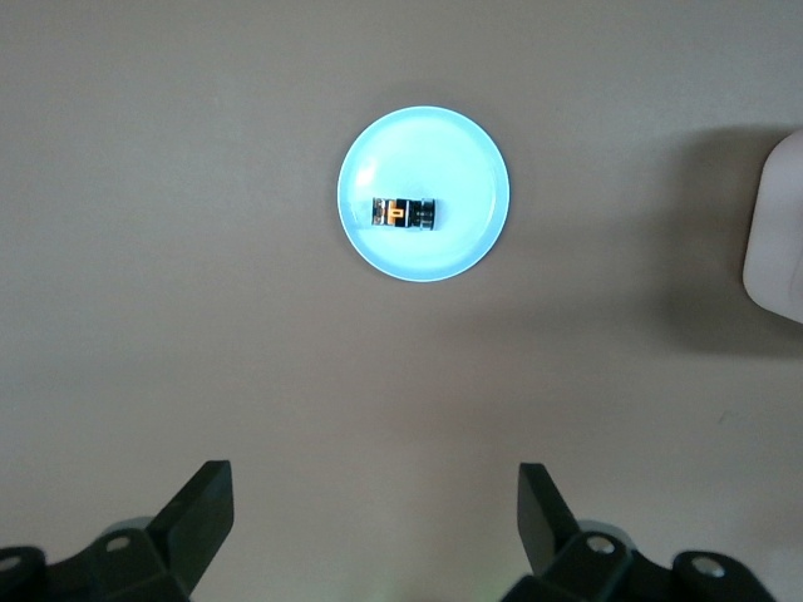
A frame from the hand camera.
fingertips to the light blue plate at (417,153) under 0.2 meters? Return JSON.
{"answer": false}

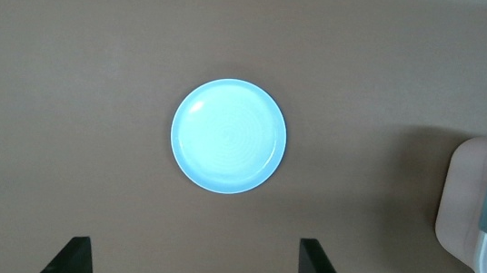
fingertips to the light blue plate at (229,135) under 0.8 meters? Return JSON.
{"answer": true}

